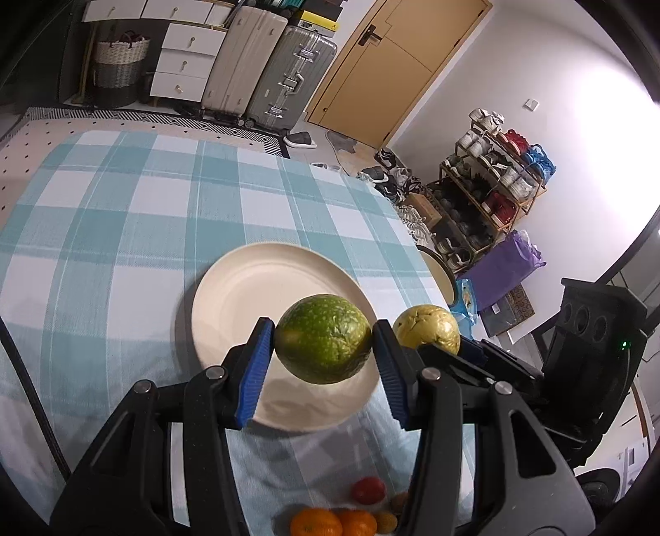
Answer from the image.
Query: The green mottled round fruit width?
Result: 4.8 centimetres
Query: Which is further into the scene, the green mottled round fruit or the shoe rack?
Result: the shoe rack
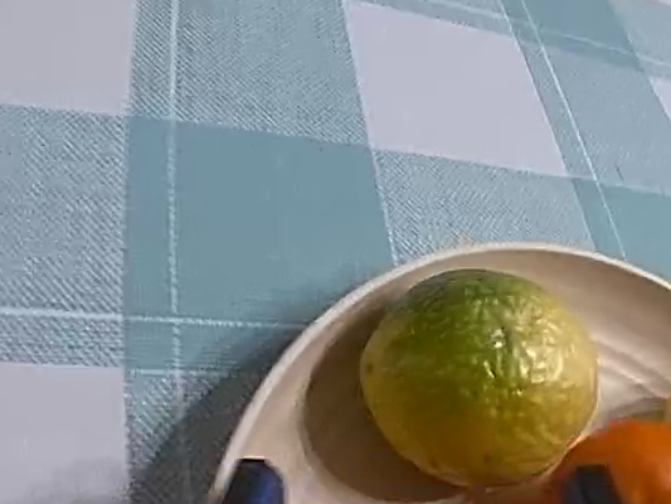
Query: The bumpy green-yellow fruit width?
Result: 5.3 centimetres
